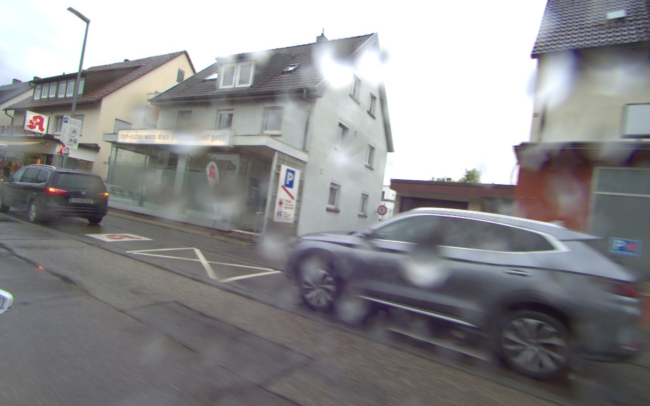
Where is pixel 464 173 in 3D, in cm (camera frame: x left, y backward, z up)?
(-731, -1767, 199)

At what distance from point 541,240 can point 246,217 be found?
12.4 metres

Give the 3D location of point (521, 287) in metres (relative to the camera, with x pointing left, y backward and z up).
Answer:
(-2.11, -3.62, -0.79)

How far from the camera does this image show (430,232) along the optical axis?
14.1ft

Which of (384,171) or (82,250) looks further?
(384,171)

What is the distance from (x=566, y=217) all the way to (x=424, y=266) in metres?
5.05

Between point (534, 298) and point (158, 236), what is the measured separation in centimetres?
996

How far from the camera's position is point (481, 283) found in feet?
12.6

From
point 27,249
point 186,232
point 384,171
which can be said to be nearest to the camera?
point 27,249

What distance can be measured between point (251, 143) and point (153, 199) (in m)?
6.12

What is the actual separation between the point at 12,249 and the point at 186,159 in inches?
307

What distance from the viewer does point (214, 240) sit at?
35.7 feet

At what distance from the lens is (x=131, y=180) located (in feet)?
50.2

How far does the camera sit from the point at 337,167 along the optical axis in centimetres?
1561

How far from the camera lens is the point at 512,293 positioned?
3.67 metres

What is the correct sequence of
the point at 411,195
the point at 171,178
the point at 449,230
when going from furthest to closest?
the point at 171,178 > the point at 411,195 > the point at 449,230

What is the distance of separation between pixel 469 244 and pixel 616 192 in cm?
512

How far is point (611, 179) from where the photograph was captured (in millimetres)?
6865

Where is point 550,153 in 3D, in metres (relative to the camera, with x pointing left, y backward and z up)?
(-4.87, -7.26, 1.23)

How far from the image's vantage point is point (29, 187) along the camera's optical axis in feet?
31.8

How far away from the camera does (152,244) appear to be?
348 inches

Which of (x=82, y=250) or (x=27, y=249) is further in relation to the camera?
(x=82, y=250)

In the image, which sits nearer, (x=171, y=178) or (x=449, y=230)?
(x=449, y=230)
